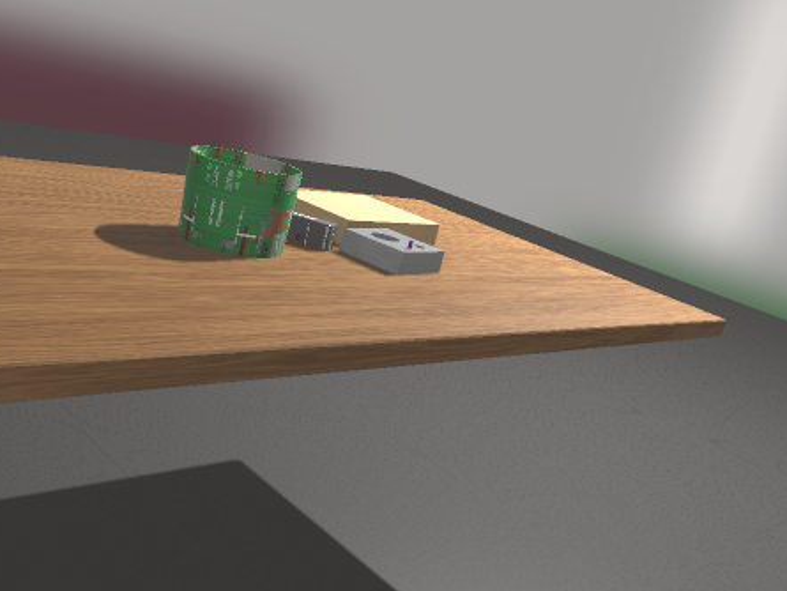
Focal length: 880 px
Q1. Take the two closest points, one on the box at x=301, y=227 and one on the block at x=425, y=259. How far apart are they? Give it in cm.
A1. 1.1cm

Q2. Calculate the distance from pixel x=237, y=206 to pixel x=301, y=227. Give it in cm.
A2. 16.6cm

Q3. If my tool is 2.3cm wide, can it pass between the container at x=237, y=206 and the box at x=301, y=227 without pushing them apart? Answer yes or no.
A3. yes

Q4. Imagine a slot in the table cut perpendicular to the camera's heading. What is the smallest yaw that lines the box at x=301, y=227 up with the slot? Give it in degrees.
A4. 15 deg

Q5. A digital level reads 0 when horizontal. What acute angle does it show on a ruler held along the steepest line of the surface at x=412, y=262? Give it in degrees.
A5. 90 deg

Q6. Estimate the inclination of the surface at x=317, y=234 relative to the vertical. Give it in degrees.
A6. 1 deg

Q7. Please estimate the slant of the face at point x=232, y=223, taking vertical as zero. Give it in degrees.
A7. 2 deg

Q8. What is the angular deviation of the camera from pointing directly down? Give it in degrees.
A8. 76 deg

